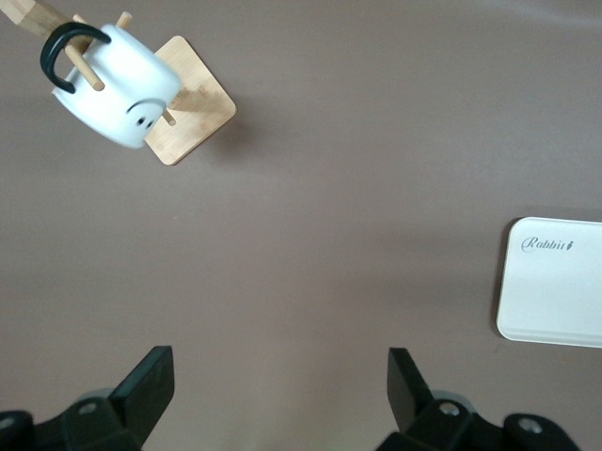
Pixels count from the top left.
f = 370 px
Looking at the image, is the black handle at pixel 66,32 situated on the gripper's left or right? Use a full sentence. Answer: Relative to the end effector, the black handle at pixel 66,32 falls on the left.
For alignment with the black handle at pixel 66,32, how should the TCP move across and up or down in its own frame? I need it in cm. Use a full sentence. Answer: The gripper should go 19.3 cm to the left and 21.7 cm up.
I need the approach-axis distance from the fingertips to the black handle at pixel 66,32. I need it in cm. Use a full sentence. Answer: The axial distance from the jaws to the black handle at pixel 66,32 is 16.3 cm.
